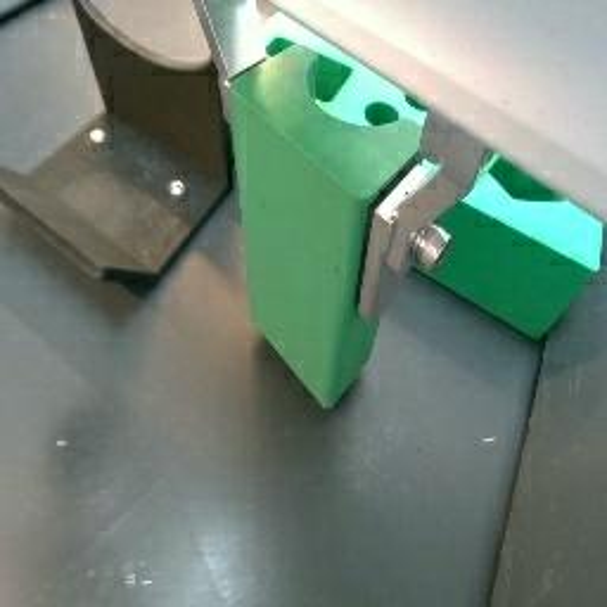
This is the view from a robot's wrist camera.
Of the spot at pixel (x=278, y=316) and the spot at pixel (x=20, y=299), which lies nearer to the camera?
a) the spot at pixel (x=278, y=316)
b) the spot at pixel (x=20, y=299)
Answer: a)
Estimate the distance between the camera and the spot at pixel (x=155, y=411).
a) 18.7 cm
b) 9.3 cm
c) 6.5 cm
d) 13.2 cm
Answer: a)
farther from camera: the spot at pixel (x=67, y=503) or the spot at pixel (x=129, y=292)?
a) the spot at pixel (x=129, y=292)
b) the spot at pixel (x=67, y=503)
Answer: a)
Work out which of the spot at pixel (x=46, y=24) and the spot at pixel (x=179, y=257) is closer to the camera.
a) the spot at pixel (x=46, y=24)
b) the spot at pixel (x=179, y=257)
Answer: b)
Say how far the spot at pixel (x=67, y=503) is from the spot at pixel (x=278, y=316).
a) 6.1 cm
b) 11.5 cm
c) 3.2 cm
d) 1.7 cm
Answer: b)
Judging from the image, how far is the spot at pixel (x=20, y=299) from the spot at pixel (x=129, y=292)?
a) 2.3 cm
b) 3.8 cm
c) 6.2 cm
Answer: c)
